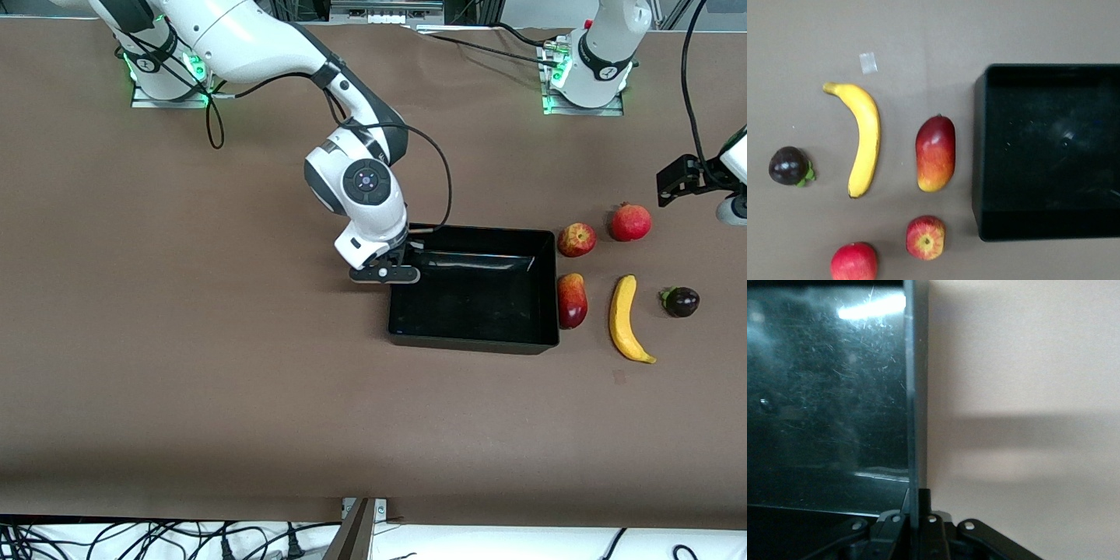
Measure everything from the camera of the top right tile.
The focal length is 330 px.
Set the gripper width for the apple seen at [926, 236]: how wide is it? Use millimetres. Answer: 62mm.
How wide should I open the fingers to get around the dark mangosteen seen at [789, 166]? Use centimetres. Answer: 6.5cm.
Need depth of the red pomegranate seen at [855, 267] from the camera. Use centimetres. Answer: 51.6cm.
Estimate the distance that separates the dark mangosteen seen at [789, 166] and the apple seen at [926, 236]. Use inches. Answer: 9.4in.
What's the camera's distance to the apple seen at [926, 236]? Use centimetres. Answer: 52.0cm.
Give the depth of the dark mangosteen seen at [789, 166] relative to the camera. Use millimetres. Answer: 496mm.
